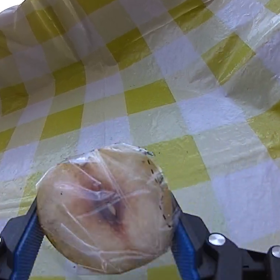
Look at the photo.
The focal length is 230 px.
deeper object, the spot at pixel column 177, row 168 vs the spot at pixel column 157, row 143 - The spot at pixel column 157, row 143
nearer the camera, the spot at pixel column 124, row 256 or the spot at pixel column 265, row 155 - The spot at pixel column 124, row 256
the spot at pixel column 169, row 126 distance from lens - 22.2 cm
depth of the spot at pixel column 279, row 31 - 18.9 cm
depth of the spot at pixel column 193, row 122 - 21.9 cm
